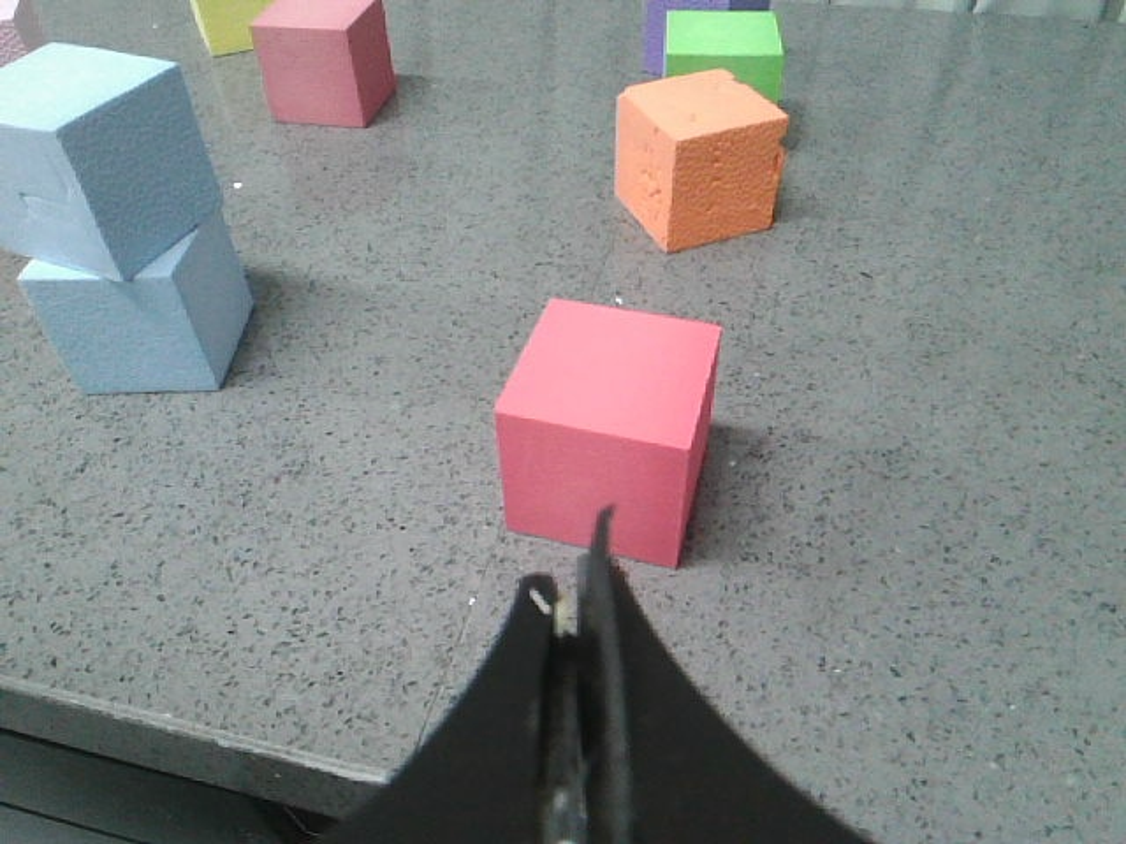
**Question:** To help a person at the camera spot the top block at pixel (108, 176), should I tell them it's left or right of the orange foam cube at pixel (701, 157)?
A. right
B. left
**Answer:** B

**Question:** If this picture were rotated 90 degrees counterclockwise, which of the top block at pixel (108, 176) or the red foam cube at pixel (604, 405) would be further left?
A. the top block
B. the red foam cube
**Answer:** A

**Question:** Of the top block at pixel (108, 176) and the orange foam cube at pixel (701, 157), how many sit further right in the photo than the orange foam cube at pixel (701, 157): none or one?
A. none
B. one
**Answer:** A

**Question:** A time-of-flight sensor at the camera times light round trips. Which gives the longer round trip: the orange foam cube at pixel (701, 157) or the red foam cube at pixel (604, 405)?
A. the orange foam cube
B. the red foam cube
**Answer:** A

